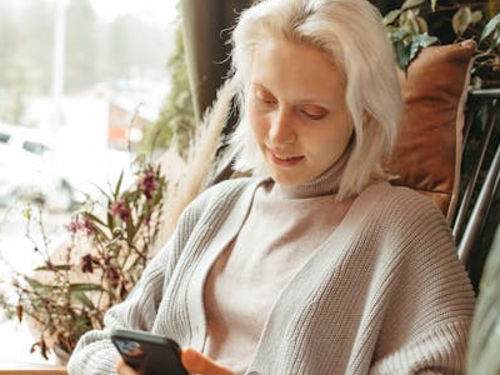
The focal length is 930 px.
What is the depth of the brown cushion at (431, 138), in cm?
173.1
